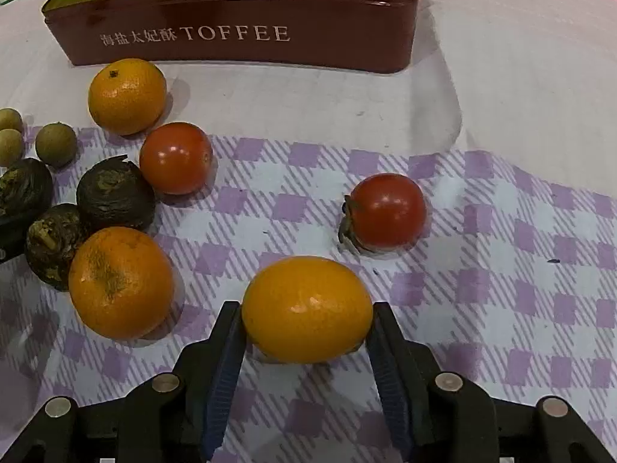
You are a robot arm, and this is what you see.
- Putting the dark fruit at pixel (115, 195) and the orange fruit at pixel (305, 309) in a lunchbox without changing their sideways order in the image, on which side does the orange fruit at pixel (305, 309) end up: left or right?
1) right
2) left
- 1)
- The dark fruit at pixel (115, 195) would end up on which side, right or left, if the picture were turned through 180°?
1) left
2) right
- 2)
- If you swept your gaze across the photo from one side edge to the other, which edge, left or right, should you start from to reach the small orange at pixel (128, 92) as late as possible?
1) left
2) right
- 2)
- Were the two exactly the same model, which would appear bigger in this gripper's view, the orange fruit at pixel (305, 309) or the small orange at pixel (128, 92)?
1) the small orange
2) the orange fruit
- 2)
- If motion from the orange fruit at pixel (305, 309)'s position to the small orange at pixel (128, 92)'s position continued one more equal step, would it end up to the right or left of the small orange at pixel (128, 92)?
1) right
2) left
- 2)
